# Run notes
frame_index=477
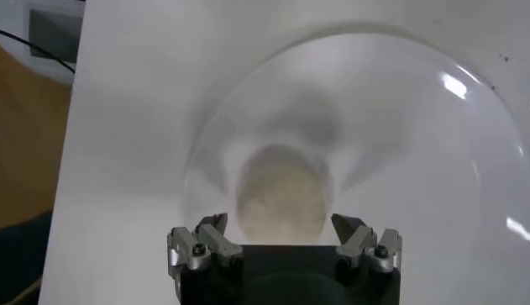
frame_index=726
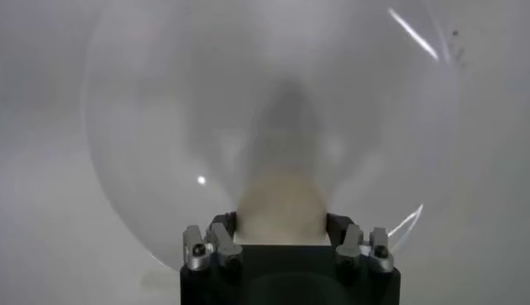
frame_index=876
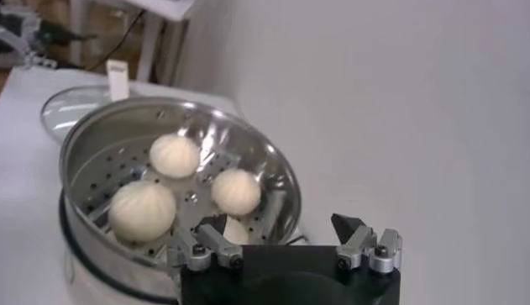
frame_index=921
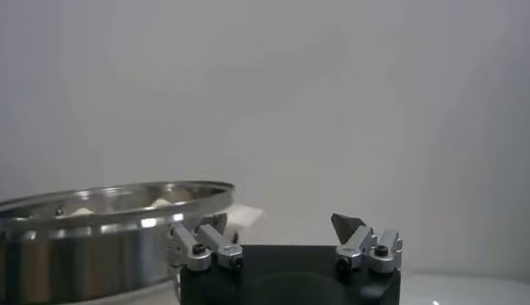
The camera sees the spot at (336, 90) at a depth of 58.7 cm.
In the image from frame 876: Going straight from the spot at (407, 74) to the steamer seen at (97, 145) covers 48.9 cm.
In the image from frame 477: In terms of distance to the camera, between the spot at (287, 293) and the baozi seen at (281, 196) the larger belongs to the baozi seen at (281, 196).
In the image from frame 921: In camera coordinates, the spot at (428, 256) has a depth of 57.2 cm.
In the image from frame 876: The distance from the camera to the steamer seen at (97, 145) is 37.1 cm.
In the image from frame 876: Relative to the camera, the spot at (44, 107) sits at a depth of 61.3 cm.
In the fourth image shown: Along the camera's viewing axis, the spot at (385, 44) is 55.0 cm out.
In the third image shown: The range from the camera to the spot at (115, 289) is 26.7 cm.
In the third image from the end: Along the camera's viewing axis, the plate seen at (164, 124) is 24.0 cm out.
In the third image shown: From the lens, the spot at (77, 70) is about 76.3 cm away.
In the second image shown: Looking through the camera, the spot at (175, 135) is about 24.3 cm away.
